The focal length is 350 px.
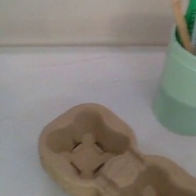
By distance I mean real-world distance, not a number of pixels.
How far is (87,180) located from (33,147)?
142 millimetres

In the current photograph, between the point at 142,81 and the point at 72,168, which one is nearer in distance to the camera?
the point at 72,168

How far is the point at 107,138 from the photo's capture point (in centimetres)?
44.8

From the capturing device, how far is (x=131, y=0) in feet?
1.962

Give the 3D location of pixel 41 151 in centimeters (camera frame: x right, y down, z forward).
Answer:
(-6.5, 6.3, 40.8)

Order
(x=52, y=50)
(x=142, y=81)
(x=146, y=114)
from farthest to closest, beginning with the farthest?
1. (x=52, y=50)
2. (x=142, y=81)
3. (x=146, y=114)

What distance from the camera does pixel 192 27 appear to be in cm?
46.3

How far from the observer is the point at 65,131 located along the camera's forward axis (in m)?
0.438

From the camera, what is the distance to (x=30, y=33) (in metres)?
0.639

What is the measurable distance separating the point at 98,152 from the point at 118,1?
283mm

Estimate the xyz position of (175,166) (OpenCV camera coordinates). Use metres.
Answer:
(0.091, 0.081, 0.401)

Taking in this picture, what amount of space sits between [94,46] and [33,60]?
124 millimetres

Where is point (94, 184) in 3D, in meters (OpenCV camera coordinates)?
(-0.004, 0.096, 0.382)

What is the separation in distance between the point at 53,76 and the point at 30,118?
0.093 m

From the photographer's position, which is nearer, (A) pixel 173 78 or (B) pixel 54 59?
(A) pixel 173 78

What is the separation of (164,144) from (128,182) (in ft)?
0.467

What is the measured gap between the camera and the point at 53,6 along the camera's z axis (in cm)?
59.8

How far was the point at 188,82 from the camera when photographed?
0.442 m

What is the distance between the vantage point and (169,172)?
398 millimetres

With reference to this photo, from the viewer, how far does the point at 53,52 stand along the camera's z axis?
2.076ft

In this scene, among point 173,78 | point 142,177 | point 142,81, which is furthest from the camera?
point 142,81

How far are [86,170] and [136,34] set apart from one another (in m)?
0.319
